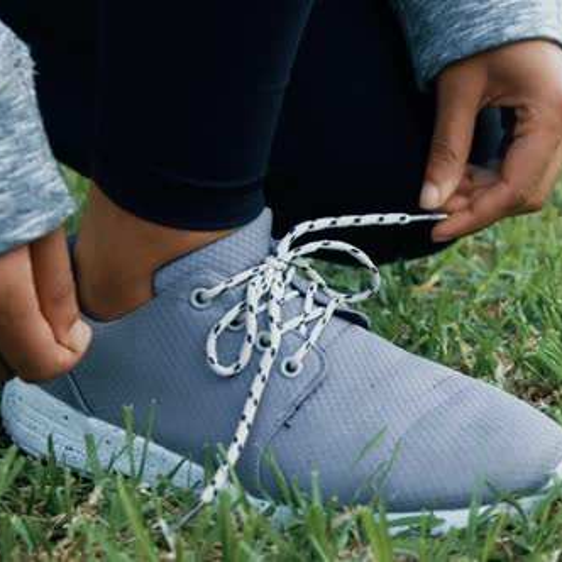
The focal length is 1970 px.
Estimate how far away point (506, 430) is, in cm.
85.4
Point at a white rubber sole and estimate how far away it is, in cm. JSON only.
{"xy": [158, 461], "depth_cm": 87.8}
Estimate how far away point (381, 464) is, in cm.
84.4
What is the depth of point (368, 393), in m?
0.867
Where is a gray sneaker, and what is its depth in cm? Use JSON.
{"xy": [286, 395], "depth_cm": 86.3}
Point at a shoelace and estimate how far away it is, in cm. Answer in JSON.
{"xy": [280, 295], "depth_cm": 87.9}
